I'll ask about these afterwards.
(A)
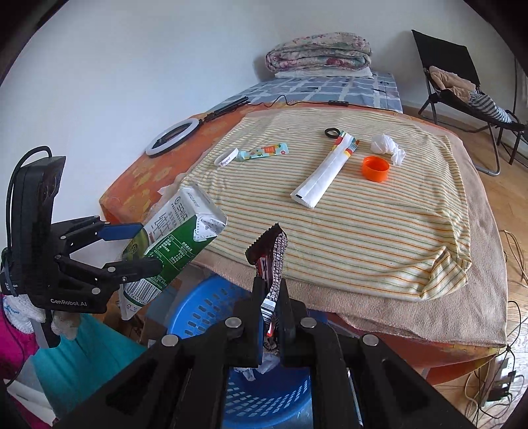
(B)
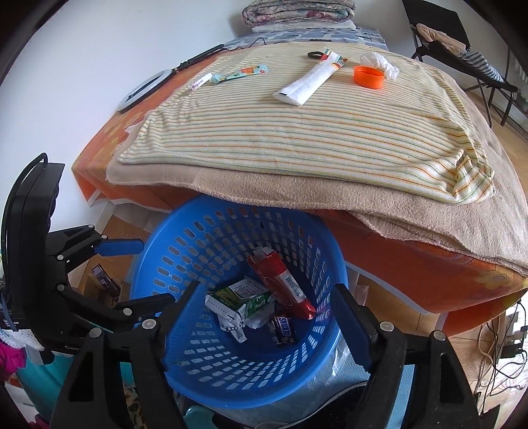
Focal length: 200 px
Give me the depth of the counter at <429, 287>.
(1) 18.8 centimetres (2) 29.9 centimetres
1
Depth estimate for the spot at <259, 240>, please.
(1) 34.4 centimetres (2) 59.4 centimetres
1
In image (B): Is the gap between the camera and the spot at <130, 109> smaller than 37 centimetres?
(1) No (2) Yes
1
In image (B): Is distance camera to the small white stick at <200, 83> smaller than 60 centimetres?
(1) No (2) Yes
2
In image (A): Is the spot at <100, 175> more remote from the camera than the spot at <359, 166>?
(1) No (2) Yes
2
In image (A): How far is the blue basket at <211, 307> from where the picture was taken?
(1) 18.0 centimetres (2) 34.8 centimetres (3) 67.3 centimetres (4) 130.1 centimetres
2
